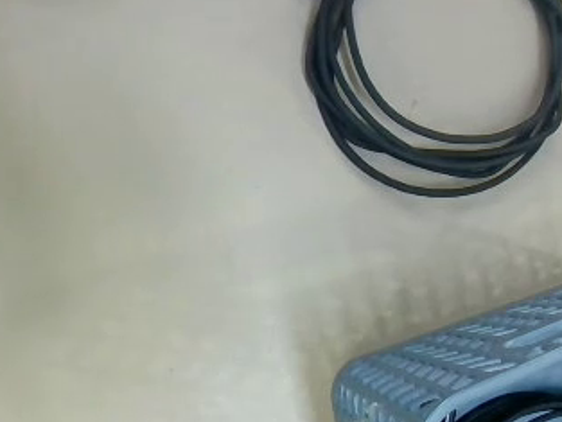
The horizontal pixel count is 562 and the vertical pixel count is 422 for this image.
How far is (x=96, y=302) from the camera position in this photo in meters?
0.304

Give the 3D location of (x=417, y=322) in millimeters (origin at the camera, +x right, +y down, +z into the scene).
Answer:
(74, 58, 341)

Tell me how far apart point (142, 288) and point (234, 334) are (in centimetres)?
5.1

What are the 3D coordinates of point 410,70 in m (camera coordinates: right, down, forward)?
(0.072, -0.077, 0.348)

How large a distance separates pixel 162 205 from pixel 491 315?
185 mm

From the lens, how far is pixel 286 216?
0.328 metres

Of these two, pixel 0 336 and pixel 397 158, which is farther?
pixel 397 158

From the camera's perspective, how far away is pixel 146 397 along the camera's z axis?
307 millimetres

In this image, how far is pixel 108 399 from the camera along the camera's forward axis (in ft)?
0.992

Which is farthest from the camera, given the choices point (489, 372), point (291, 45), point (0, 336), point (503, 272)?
point (503, 272)

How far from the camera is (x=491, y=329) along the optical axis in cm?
30.2

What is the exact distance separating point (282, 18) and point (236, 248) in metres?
0.123

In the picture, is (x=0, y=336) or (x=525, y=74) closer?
(x=0, y=336)

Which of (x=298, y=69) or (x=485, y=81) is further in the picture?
(x=485, y=81)

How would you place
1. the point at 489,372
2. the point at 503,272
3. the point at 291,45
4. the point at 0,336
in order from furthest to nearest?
1. the point at 503,272
2. the point at 291,45
3. the point at 0,336
4. the point at 489,372

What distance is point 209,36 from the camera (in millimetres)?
324

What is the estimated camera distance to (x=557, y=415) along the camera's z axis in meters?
0.342

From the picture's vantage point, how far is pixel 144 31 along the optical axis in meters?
0.316

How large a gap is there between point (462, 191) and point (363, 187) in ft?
0.179

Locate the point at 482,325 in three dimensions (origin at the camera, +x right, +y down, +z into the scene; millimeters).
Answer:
(105, 57, 321)

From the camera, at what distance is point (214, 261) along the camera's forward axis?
318 mm

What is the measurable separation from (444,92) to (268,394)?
7.41 inches

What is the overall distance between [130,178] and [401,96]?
15.0cm
